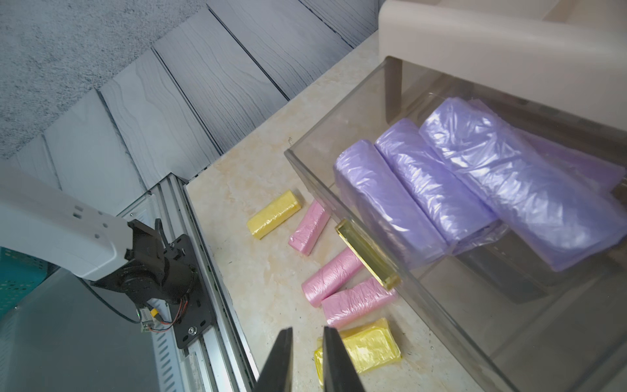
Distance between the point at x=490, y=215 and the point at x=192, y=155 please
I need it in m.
roughly 0.637 metres
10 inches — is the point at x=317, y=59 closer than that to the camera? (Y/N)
N
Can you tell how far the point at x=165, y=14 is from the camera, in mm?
roughly 415 millimetres
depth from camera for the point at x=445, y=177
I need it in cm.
roughly 14.1 centimetres
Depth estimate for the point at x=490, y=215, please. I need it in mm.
roughly 124 millimetres
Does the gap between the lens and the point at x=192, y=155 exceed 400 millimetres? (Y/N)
Y
